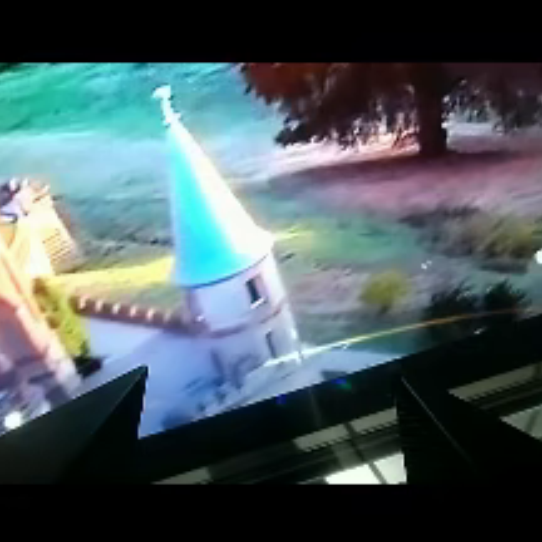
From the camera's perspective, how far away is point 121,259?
0.996 feet

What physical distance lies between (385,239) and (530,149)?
0.09 metres

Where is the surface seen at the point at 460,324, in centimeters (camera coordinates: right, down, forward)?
(10.8, 3.1, 34.6)

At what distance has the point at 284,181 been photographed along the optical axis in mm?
299

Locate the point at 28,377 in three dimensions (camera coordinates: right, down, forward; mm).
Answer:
(-132, 58, 324)

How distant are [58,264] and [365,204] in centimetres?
15.8

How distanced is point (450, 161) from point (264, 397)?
6.49 inches

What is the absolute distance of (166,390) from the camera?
0.34 meters

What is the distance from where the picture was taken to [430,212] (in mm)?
316

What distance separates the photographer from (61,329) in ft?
1.03

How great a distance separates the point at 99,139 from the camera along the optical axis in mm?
279

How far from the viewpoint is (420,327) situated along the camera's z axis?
1.127 feet

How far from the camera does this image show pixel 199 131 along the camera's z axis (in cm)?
28.4

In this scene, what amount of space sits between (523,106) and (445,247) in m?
0.08

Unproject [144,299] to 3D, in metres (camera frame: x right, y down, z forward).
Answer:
(-0.066, 0.015, 0.314)

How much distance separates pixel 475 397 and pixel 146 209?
0.743 ft

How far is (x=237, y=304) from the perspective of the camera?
323mm

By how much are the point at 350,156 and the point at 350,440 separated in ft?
0.58
